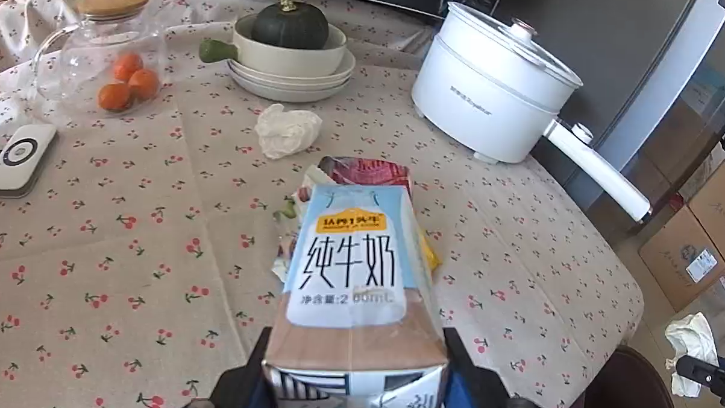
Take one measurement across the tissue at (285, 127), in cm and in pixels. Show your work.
True size ≈ 6.8 cm
Opposite edges: (258, 137), (319, 117)
Size in pixels = √((319 − 258)² + (137 − 117)²) = 64 px
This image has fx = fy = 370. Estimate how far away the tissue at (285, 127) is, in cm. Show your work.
Depth = focal length × true size ÷ size in pixels = 370 × 6.8 ÷ 64 = 39.3 cm
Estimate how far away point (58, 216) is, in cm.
23.7
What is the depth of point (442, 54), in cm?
46.1
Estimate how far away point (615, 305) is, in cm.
40.2
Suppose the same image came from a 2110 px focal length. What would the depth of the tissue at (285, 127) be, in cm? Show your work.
Depth = focal length × true size ÷ size in pixels = 2110 × 6.8 ÷ 64 = 224.2 cm
